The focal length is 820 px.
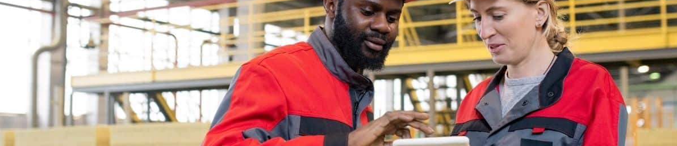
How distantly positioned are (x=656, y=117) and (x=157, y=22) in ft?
54.9

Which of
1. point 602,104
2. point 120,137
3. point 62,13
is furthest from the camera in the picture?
point 62,13

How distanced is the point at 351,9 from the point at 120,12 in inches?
907

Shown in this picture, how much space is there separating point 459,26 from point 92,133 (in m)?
6.27

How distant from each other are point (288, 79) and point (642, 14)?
90.9 ft

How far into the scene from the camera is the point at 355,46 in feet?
8.03

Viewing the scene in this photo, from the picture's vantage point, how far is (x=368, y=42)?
244cm

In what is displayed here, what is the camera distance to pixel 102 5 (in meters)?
26.5

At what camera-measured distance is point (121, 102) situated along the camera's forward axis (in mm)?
24201

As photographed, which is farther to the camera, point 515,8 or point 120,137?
point 120,137

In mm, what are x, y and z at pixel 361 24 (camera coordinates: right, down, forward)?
(68, -144, 2426)

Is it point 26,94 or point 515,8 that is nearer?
point 515,8

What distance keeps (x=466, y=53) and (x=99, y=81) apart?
7.62m

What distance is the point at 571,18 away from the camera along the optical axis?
430 inches

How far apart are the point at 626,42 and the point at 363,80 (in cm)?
862

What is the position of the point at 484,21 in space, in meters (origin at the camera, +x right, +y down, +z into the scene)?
(0.44, -0.15, 2.45)

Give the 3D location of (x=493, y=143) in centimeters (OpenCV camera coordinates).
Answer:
(46, 21, 246)

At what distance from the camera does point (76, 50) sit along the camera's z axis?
27.4 m

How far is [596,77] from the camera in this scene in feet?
7.67

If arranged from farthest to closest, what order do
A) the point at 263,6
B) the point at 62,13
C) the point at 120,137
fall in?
the point at 62,13
the point at 263,6
the point at 120,137

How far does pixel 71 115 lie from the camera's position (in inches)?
660

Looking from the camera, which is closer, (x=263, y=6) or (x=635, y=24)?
(x=263, y=6)

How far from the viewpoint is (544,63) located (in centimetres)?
251
